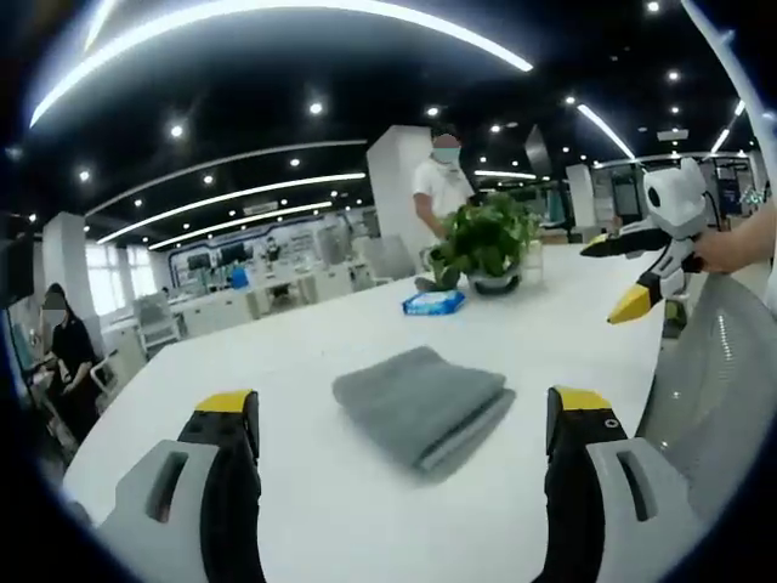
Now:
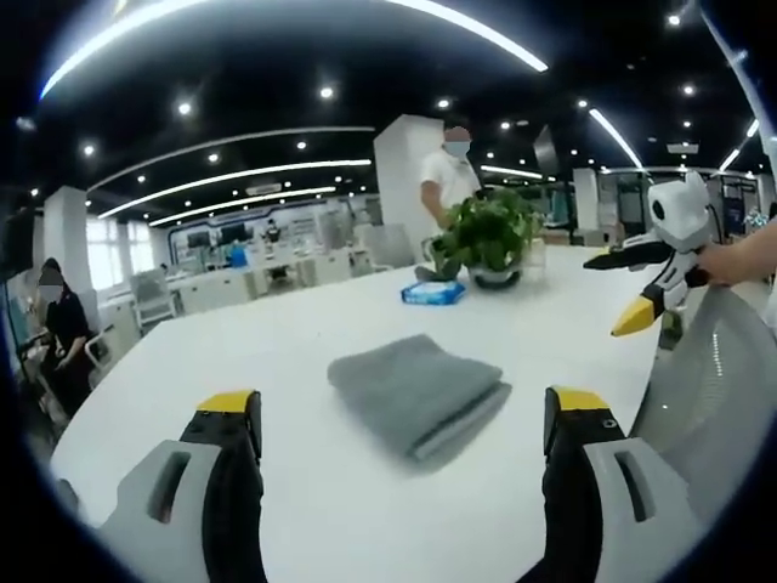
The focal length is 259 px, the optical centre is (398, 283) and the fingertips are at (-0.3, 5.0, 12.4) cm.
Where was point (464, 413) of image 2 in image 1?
[467, 423]
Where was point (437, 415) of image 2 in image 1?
[441, 426]
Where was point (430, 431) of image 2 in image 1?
[435, 442]
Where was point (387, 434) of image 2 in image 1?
[393, 446]
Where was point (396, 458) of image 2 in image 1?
[402, 470]
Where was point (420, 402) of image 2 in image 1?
[424, 414]
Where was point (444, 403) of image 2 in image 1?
[448, 414]
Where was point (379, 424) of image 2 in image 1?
[384, 437]
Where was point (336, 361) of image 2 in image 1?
[340, 377]
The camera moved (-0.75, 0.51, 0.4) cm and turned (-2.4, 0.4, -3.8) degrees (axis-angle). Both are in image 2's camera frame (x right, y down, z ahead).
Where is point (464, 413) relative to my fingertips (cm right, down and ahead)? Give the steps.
Match in image 1: (467, 423)
Lens distortion: too large to triangulate
Depth by eye ≈ 26.2 cm
Right of the camera ≈ 7.5 cm
Down from the camera ≈ 14.9 cm
From the fingertips = (right, down, depth) − fingertips = (7.5, 14.9, 26.2) − (-0.3, 5.0, 12.4) = (7.8, 9.9, 13.8) cm
If I closed now, would that point be between the fingertips? no
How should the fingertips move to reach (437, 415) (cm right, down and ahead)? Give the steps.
Match in image 1: (441, 426)
Lens distortion: too large to triangulate
Depth by eye ≈ 24.8 cm
Right of the camera ≈ 4.2 cm
Down from the camera ≈ 14.1 cm
From the fingertips = (right, down, depth) − fingertips = (4.2, 14.1, 24.8) − (-0.3, 5.0, 12.4) = (4.5, 9.1, 12.4) cm
If I closed now, would that point be between the fingertips? no
